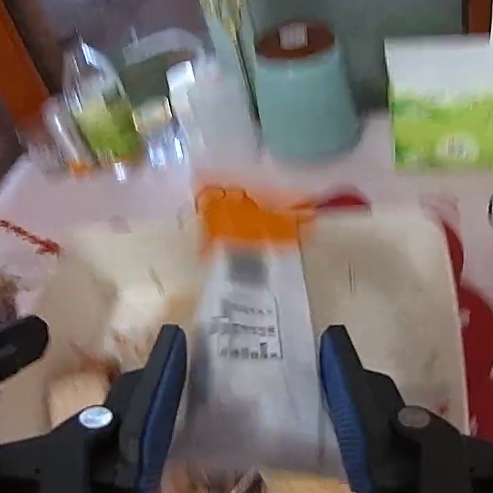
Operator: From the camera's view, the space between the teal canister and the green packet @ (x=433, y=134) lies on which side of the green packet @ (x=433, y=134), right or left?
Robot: left
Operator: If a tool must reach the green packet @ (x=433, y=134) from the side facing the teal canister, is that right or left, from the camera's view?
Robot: left
